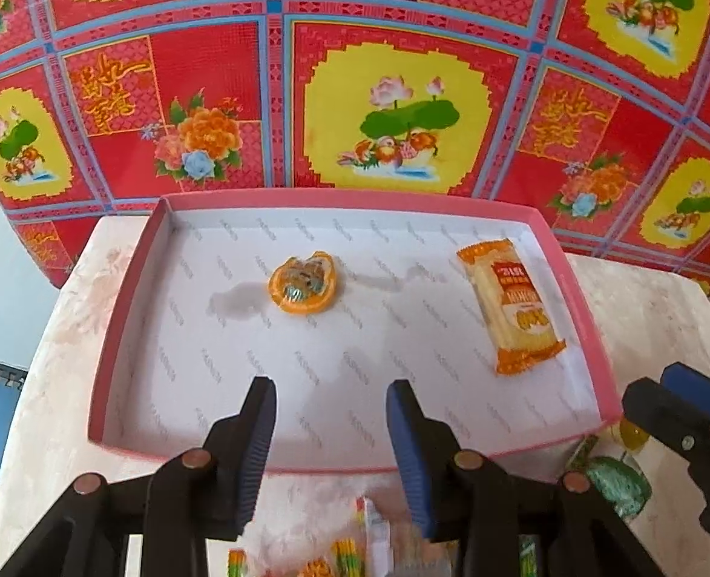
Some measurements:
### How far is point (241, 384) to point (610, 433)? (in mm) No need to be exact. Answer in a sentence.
From point (241, 384) to point (610, 433) it is 234mm.

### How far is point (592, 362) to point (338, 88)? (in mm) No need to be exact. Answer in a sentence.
From point (592, 362) to point (338, 88) it is 226mm.

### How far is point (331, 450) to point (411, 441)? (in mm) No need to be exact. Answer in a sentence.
From point (331, 450) to point (411, 441) it is 98mm.

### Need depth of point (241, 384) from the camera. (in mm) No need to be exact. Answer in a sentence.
Relative to the camera, point (241, 384) sits at a depth of 188mm.

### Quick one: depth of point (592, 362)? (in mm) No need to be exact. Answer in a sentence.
Point (592, 362) is at a depth of 196mm.

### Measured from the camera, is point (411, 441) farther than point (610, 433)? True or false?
false

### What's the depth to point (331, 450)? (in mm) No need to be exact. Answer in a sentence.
The distance from the camera to point (331, 450) comes out to 173mm.

